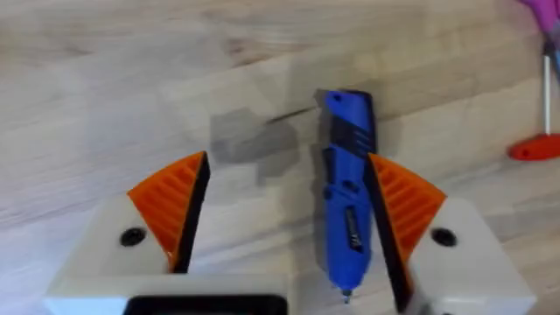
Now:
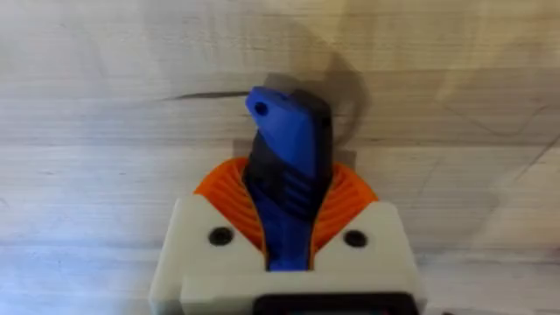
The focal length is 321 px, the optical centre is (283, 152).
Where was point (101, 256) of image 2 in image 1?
[220, 264]
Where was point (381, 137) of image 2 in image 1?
[382, 117]
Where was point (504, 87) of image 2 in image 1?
[435, 71]
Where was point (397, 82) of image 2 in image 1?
[381, 84]
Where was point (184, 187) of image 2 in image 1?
[273, 187]
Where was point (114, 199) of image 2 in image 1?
[227, 210]
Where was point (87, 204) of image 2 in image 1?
[209, 221]
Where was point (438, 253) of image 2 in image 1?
[441, 183]
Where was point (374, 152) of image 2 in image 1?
[381, 127]
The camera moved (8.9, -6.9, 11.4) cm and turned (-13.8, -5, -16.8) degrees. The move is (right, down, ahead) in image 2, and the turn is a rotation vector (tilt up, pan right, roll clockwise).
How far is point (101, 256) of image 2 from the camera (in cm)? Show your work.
Same point in image 1: (220, 264)
Lens distortion: small
Without the rotation = (220, 264) rotated by (13.8, 5, 16.8) degrees = (234, 165)
Parallax in x = 234 − 101 = 133 px
Pixels from centre = 234 − 283 = -49 px
Depth = (focal length × move right − pixels from centre × move ahead) / parallax = (321 × 8.9 − (-49) × 11.4) / 133 = (2856.9 − (-558.6)) / 133 = 3415.5 / 133 = 25.7 cm
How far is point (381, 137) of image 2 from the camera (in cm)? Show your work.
Same point in image 1: (382, 117)
Lens distortion: small
Without the rotation = (382, 117) rotated by (13.8, 5, 16.8) degrees = (437, 71)
Parallax in y = 71 − 137 = -66 px
Pixels from centre = 71 − 152 = -81 px
Depth = (focal length × move down − pixels from centre × move ahead) / parallax = (321 × (-6.9) − (-81) × 11.4) / (-66) = (-2214.9 − (-923.4)) / (-66) = -1291.5 / (-66) = 19.6 cm
